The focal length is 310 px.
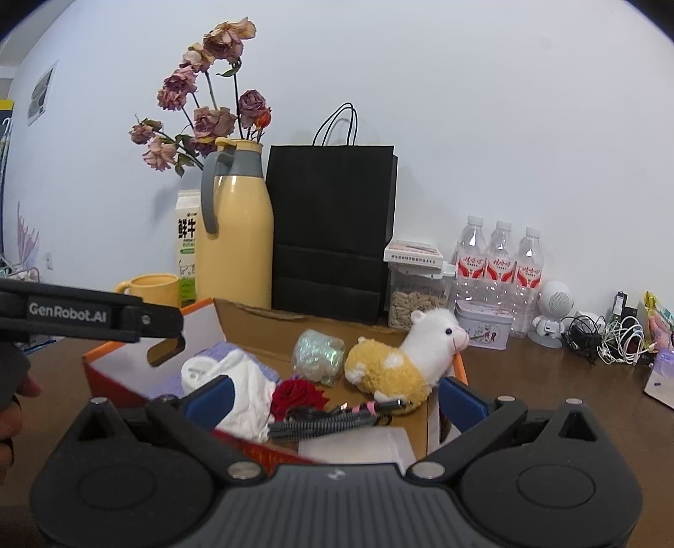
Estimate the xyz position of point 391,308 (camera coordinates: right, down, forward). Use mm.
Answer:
(97, 8, 561)

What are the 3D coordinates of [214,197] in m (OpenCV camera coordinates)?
(-0.194, -0.168, 0.446)

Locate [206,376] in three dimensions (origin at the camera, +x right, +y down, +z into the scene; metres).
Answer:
(-0.115, 0.063, 0.254)

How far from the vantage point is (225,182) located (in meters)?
0.451

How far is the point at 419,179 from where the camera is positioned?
59.8 centimetres

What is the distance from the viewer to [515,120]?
19.68 inches

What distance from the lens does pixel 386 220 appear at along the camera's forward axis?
524 millimetres

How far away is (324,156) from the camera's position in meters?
0.537

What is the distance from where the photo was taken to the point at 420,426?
298 mm

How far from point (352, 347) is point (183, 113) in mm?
812

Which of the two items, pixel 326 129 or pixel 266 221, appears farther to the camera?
pixel 326 129

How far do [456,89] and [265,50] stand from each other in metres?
0.481

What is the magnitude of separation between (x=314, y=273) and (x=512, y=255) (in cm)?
40.1

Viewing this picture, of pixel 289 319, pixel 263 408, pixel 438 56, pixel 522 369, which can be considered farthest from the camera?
pixel 438 56

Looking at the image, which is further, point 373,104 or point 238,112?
point 373,104

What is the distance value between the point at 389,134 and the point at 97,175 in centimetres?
105.1

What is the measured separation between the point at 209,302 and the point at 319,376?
0.625 ft

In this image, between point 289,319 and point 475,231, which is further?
point 475,231

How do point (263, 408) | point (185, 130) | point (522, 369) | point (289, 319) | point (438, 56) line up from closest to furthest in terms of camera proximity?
1. point (263, 408)
2. point (289, 319)
3. point (522, 369)
4. point (438, 56)
5. point (185, 130)

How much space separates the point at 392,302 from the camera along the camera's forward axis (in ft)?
1.823

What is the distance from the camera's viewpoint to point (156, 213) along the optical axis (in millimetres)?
797

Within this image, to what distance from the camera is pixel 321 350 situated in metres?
0.347

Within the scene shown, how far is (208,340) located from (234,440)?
0.841 feet
